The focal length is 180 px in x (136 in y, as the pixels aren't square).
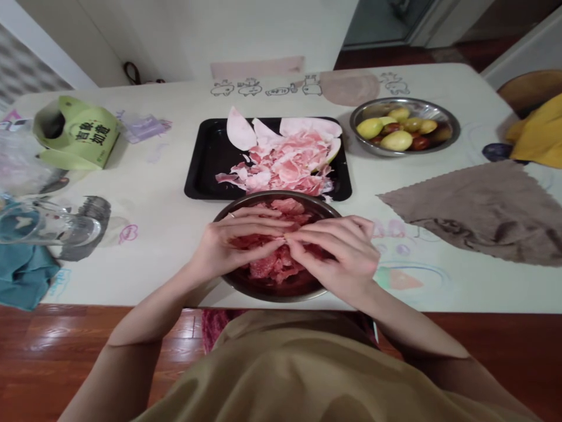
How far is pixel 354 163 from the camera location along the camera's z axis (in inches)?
17.15

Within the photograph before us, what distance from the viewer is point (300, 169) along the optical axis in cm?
35.9

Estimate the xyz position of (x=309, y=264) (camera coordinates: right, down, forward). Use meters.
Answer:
(0.030, 0.079, 0.215)

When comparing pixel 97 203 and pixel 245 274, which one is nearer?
pixel 245 274

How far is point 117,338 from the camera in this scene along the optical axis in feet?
0.749

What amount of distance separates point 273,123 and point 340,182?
28.8 cm

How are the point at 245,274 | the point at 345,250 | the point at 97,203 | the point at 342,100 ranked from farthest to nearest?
the point at 342,100, the point at 97,203, the point at 245,274, the point at 345,250

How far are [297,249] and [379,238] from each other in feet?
0.743

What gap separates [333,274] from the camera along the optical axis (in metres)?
0.208

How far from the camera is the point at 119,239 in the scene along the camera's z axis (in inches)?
12.95

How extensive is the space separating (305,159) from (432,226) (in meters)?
0.280

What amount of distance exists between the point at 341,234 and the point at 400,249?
237 mm

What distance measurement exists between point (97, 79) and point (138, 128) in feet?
2.706

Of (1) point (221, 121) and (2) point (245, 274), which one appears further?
(1) point (221, 121)

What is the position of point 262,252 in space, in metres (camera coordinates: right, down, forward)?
(-0.023, 0.064, 0.217)

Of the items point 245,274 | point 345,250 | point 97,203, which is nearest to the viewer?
point 345,250

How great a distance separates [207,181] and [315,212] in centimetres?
24.8

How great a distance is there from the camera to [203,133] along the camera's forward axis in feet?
1.341

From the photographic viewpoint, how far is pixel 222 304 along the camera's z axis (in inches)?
12.10

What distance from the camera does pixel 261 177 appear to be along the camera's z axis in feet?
1.225

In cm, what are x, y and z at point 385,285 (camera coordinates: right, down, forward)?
(16.7, 16.2, 34.0)

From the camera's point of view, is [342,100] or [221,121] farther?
[342,100]

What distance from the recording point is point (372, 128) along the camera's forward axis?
40.7cm
